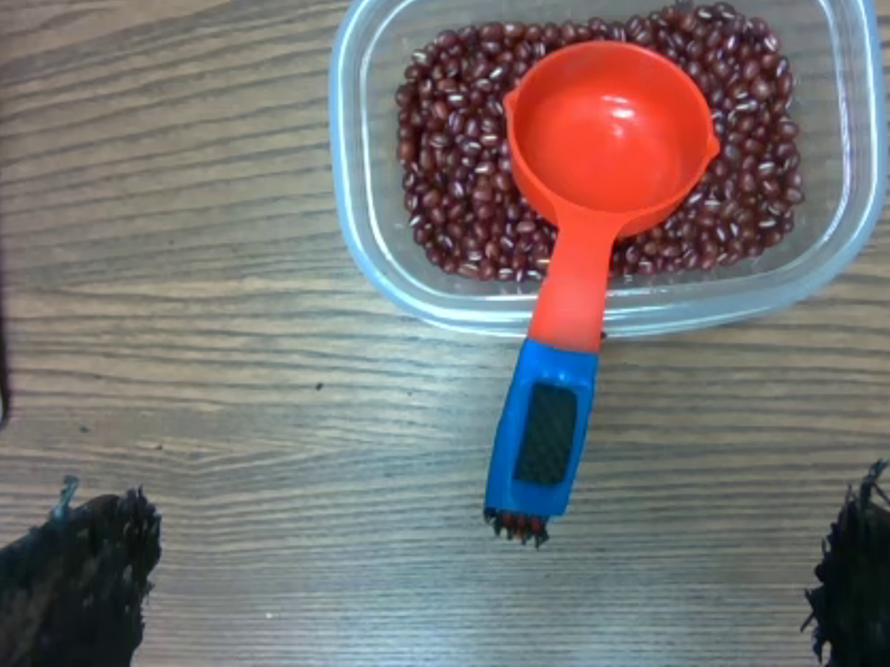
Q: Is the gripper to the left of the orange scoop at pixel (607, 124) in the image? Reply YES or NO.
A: YES
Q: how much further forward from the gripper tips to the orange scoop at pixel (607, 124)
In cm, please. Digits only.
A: 16.1
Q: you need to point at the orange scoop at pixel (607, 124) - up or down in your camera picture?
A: up
